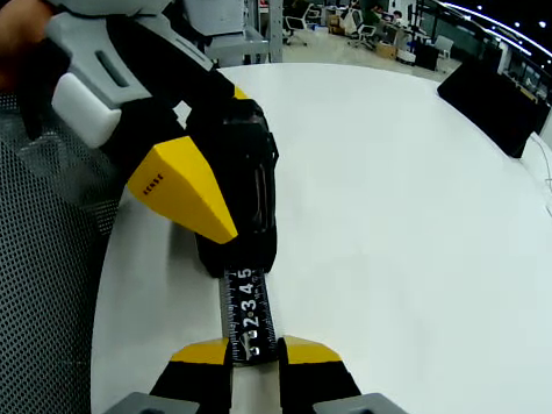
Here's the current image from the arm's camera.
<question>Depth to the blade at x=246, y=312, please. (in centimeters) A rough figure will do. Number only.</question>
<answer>12</answer>
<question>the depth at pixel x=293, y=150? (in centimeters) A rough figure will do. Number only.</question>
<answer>24</answer>
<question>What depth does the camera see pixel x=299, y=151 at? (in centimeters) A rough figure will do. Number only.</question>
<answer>23</answer>
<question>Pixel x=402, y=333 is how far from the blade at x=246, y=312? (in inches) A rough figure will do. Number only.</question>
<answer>4</answer>
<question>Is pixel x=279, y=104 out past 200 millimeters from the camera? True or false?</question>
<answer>true</answer>
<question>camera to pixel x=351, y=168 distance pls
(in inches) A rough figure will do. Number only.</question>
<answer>9</answer>
